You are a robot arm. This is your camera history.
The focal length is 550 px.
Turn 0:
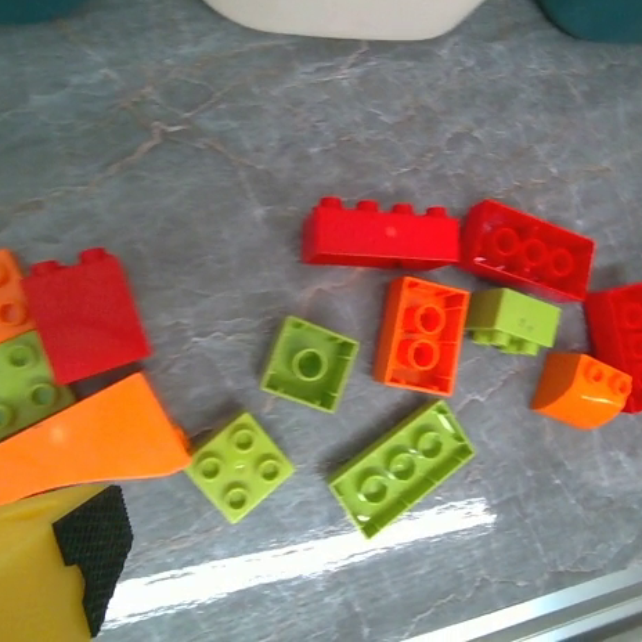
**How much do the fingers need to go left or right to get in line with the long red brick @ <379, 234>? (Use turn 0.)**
Left 0.6 cm.

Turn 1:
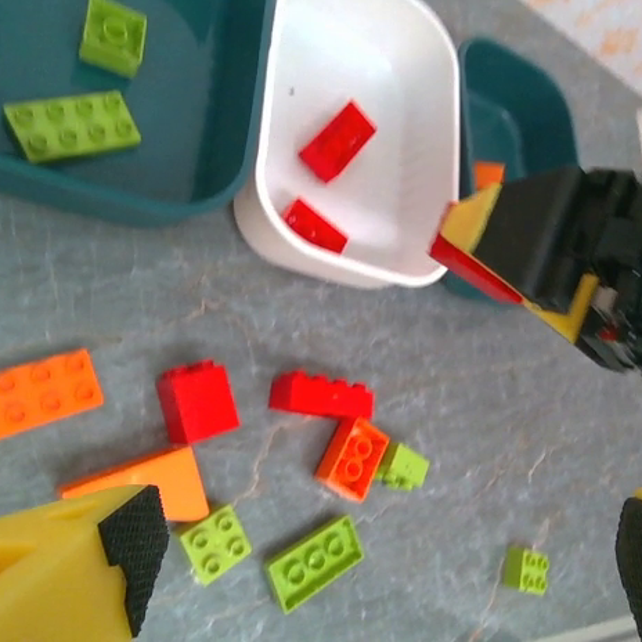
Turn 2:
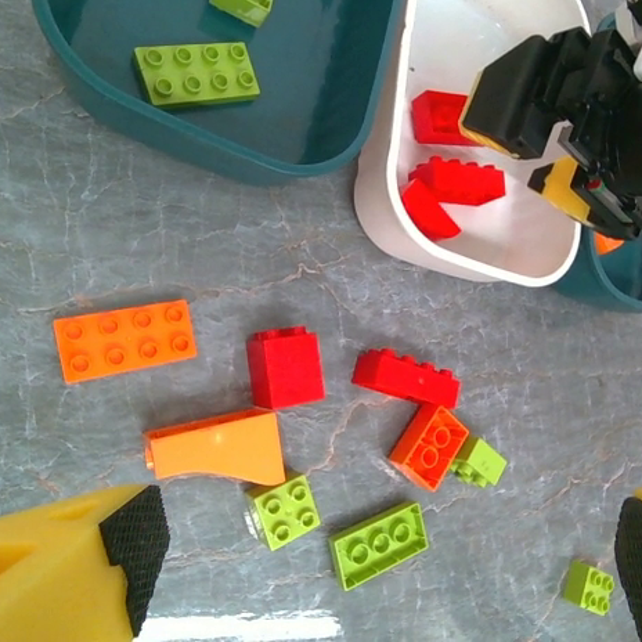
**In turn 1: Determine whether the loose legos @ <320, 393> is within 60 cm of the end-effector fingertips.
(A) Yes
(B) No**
A

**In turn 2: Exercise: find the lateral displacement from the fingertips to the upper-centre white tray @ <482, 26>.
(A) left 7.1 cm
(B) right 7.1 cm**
B

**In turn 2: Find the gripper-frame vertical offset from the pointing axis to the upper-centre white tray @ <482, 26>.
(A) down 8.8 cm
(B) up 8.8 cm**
B

